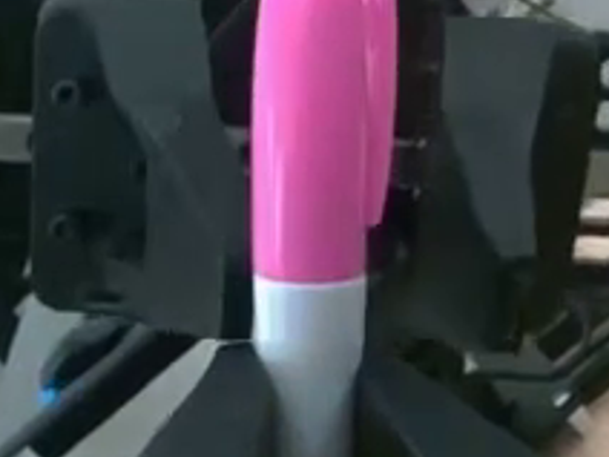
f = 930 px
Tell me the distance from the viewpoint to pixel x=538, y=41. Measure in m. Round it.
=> Around 0.17 m.
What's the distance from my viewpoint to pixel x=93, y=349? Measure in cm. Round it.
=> 101 cm.
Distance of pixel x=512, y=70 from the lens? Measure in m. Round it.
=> About 0.17 m from the camera.
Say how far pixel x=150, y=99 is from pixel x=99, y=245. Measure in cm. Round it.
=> Estimated: 3 cm.
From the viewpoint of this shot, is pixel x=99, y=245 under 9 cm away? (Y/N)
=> N.
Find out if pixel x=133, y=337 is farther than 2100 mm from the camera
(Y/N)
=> N.
